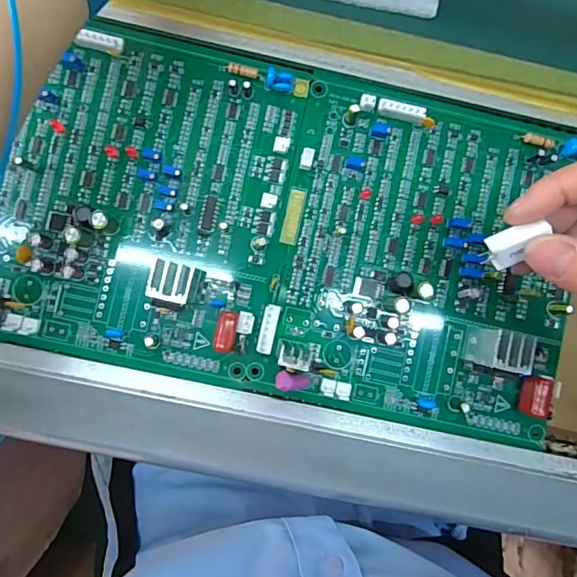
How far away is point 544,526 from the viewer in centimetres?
26.7

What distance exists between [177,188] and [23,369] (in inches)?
5.17

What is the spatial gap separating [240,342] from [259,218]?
0.237ft

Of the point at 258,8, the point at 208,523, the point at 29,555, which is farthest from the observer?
the point at 29,555

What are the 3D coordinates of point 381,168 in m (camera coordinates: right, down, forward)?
(0.054, -0.071, 0.272)

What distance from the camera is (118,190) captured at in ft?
0.857

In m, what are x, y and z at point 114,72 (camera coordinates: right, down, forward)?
(-0.101, -0.125, 0.260)

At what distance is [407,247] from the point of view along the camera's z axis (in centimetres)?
27.3

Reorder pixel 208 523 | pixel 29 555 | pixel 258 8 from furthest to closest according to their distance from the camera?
1. pixel 29 555
2. pixel 208 523
3. pixel 258 8

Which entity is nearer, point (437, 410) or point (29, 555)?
point (437, 410)

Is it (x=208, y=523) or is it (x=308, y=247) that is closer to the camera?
(x=308, y=247)

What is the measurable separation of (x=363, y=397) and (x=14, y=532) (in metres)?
0.677

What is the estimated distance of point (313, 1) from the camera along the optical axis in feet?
0.840

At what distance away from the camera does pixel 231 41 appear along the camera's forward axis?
0.261 metres

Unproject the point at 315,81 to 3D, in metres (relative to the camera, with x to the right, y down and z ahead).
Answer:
(0.016, -0.123, 0.270)

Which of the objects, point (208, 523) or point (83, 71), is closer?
point (83, 71)

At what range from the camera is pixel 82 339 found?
25.9 cm

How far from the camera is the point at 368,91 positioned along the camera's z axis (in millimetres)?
271

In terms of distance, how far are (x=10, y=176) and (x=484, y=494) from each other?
1.052 ft

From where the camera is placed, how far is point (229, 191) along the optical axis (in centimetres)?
26.6

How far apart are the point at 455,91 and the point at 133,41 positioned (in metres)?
0.190

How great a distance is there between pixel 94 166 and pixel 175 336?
0.107 m

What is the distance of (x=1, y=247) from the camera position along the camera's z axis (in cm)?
25.7
